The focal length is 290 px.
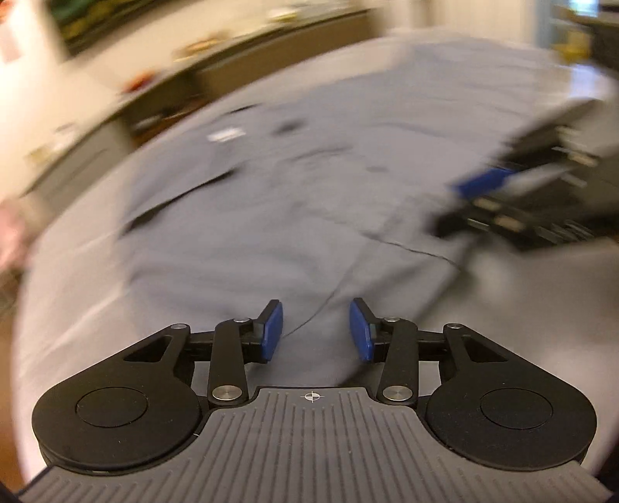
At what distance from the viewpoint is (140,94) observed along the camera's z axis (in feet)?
3.828

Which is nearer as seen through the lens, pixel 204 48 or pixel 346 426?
pixel 346 426

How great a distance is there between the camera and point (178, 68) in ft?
4.067

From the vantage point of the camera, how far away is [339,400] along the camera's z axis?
0.063 meters

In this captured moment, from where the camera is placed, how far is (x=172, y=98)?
1407 millimetres

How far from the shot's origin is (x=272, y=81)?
0.503 metres

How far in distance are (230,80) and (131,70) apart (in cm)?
69.8

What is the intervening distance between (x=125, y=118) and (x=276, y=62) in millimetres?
915

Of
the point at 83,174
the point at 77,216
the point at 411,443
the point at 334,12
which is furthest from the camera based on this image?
the point at 334,12

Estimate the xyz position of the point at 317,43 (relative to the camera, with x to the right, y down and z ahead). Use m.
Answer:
(0.015, -1.200, 1.411)

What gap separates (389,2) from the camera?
1381 millimetres

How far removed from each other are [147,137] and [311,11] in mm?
1352

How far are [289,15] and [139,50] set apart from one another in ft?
3.182

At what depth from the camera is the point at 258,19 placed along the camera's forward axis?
1.328 m

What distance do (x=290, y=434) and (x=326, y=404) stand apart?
12 mm

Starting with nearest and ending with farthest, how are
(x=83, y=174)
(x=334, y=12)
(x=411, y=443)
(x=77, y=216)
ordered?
(x=411, y=443) → (x=77, y=216) → (x=83, y=174) → (x=334, y=12)

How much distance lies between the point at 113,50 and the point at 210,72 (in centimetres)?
72.1

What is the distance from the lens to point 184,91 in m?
1.423

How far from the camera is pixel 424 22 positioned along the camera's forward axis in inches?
63.10

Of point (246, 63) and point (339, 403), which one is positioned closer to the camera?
point (339, 403)

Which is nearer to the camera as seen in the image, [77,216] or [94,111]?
[77,216]

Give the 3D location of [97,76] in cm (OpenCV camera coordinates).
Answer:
(-131.0, -101.3, 112.7)

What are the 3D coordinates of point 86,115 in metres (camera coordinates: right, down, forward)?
(-1.430, -0.809, 1.231)
